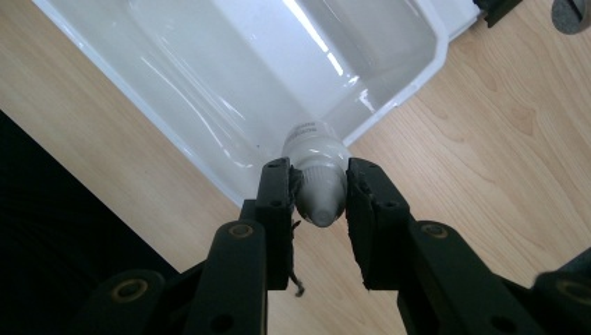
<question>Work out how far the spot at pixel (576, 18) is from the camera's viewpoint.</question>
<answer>0.305 meters</answer>
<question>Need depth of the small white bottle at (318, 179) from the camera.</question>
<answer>0.101 meters</answer>
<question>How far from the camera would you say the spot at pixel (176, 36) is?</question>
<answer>0.303 meters</answer>
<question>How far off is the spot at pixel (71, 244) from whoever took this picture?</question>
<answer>0.427 meters</answer>
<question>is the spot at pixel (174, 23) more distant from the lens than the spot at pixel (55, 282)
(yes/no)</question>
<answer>No</answer>
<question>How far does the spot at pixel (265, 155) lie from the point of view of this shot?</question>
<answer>0.332 meters</answer>
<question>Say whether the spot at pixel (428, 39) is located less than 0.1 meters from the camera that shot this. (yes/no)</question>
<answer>No</answer>
